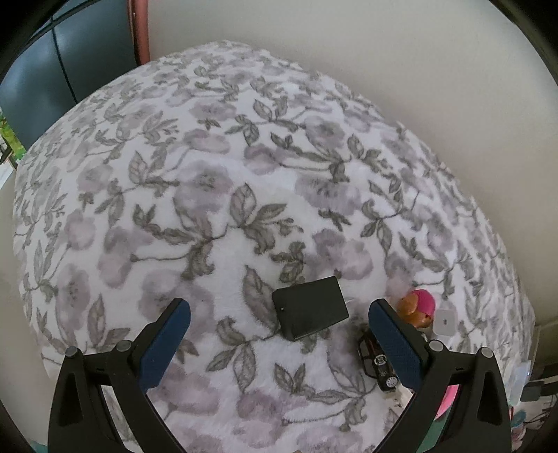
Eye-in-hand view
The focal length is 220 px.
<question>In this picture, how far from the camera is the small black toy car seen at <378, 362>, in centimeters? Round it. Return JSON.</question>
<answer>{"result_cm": 14}</answer>
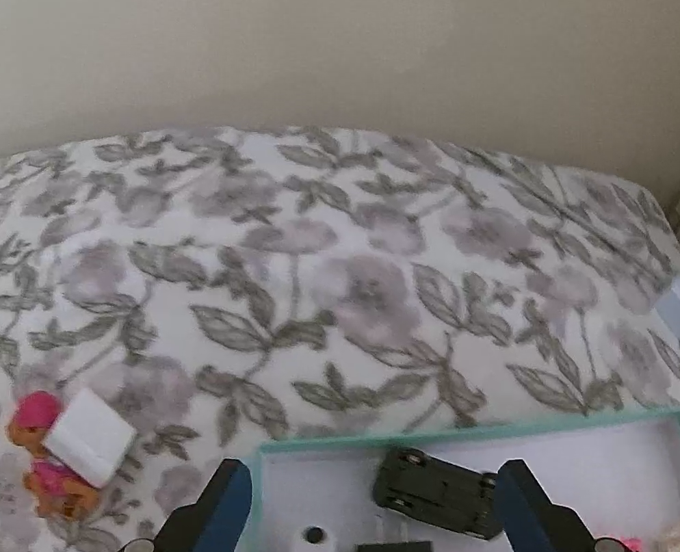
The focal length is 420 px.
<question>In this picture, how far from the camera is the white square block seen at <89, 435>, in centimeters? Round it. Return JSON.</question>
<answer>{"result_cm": 18}</answer>
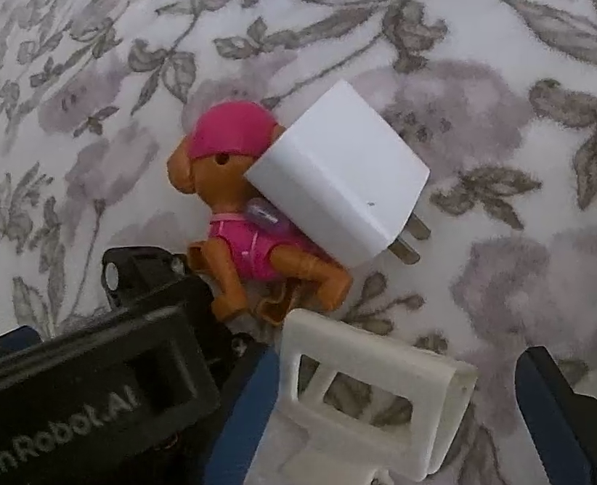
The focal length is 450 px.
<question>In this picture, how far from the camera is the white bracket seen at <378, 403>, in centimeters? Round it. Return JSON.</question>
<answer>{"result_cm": 13}</answer>
